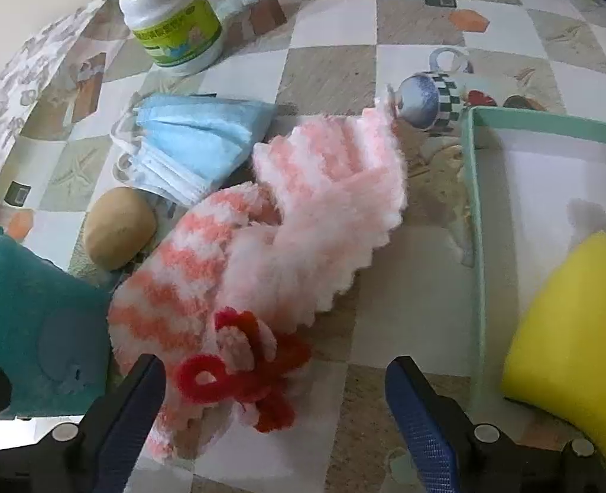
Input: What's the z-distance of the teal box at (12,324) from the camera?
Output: Roughly 10.8 centimetres from the viewpoint.
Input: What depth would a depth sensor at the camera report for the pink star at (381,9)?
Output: I'd need a view that shows the pink star, and this one doesn't.
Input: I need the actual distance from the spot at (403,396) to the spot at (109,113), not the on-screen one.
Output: My estimate is 29.1 centimetres.
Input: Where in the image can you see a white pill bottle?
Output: (168,16)
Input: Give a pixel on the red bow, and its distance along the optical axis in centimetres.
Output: (242,379), 11.9 centimetres
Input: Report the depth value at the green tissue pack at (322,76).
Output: I can't see the green tissue pack here.
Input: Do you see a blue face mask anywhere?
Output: Yes.
